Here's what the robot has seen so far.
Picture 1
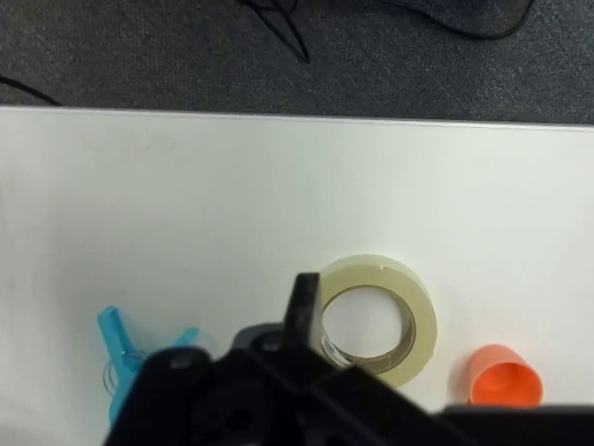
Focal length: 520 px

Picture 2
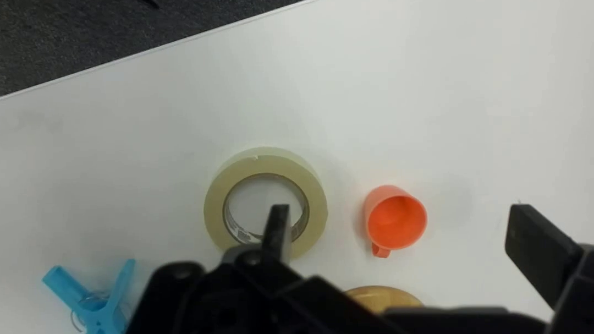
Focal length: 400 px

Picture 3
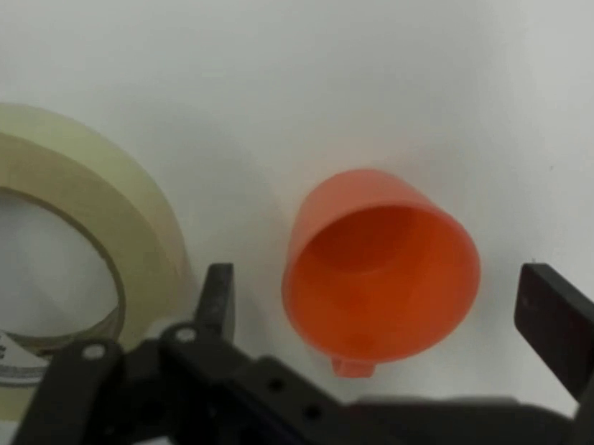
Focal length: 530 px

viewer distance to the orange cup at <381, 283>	20 cm
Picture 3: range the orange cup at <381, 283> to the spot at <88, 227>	11 cm
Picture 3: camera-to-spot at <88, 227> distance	16 cm
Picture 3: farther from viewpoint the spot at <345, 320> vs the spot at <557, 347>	the spot at <345, 320>
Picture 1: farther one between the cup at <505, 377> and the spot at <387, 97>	the spot at <387, 97>
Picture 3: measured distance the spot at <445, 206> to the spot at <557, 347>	7 cm
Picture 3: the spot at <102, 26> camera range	16 cm
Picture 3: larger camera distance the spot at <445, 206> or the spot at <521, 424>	the spot at <445, 206>
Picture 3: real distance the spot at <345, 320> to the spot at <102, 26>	13 cm
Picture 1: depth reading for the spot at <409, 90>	113 cm
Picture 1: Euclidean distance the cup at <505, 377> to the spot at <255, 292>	23 cm
